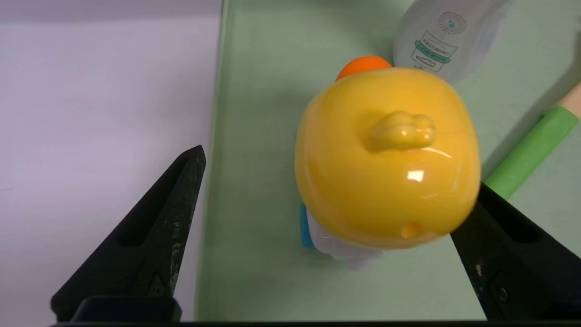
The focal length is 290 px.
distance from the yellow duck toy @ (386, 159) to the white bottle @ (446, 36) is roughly 4.1 inches
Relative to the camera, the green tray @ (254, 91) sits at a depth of 7.6 inches.
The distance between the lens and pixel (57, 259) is 7.3 inches.
